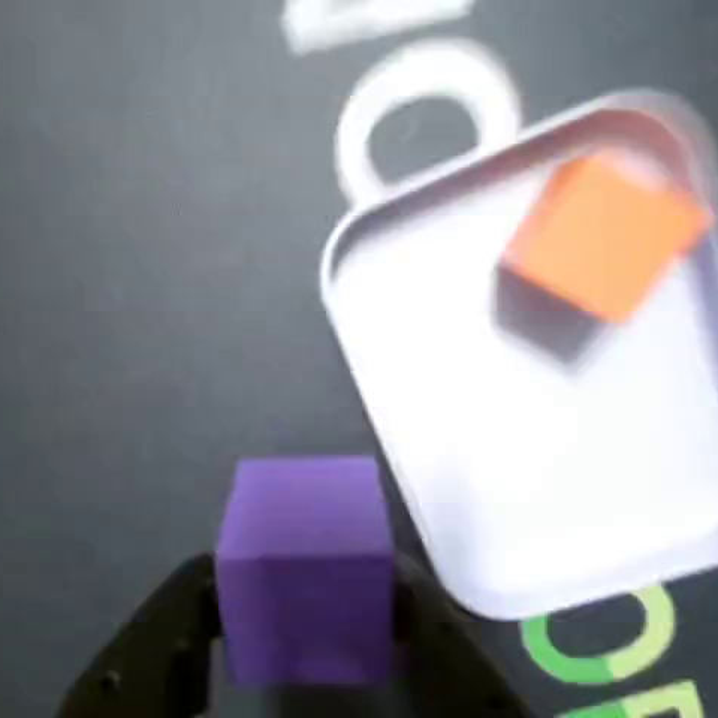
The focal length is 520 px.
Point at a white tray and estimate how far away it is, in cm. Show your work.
Position in the image: (539, 477)
Endpoints: (493, 156), (653, 583)
Apparent size = √((653 - 493)² + (583 - 156)²) = 456 px
Physical size ≈ 11.9 cm
Depth = focal length · physical size / apparent size = 520 · 11.9 / 456 = 13.6 cm
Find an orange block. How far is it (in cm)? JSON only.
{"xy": [605, 231], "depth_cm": 10.5}
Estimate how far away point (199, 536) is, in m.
0.158
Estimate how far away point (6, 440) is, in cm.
15.8
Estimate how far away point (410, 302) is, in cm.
13.9
